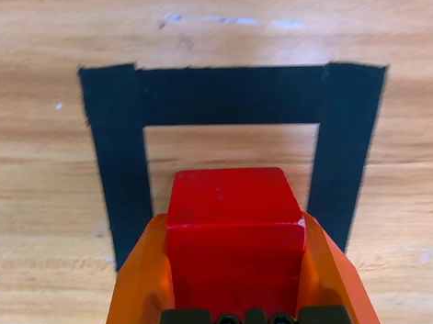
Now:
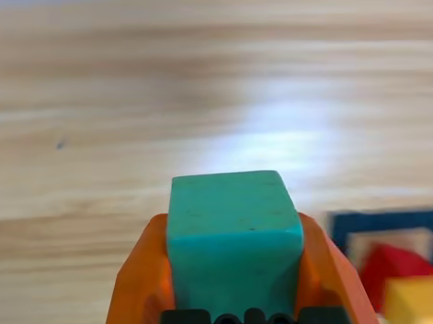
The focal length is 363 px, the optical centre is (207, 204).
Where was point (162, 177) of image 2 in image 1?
out of view
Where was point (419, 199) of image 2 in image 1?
[289, 48]
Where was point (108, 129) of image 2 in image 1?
out of view
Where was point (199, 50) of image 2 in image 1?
out of view
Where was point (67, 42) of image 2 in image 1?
out of view
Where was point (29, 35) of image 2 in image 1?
out of view
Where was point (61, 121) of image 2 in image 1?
out of view
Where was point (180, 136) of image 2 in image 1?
out of view
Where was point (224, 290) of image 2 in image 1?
moved
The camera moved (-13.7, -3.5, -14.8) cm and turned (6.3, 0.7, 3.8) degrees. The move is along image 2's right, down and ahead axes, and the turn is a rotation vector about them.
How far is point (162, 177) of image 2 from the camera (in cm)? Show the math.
In image 1: out of view, so can't triangulate
Estimated depth ≈ 26.1 cm
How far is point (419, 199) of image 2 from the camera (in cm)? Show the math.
In image 1: (289, 48)
Lens distortion: small
Without the rotation = (289, 48) rotated by (-6.3, -0.7, -3.8) degrees = (272, 89)
Parallax in x = 272 - 419 = -147 px
Pixels from centre = 272 - 207 = 65 px
Depth = (focal length × move right - pixels from centre × move ahead) / parallax = (363 × (-13.7) - 65 × (-14.8)) / (-147) = (-4973.1 - (-962)) / (-147) = -4011.1 / (-147) = 27.3 cm
